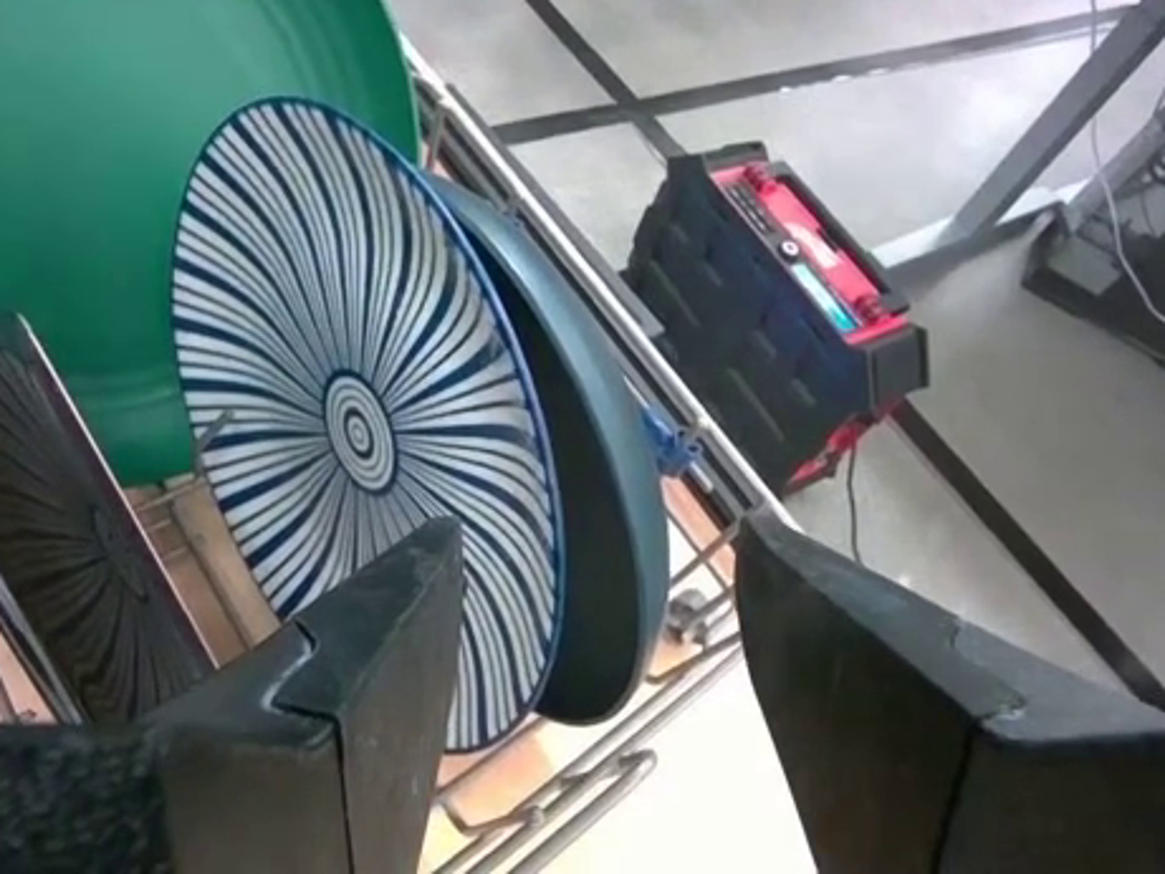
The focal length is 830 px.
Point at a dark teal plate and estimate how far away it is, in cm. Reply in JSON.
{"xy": [602, 506], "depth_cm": 19.8}
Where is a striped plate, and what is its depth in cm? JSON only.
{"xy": [355, 420], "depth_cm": 27.8}
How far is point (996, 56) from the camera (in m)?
2.620
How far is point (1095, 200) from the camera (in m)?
1.929
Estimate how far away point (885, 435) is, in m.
1.630
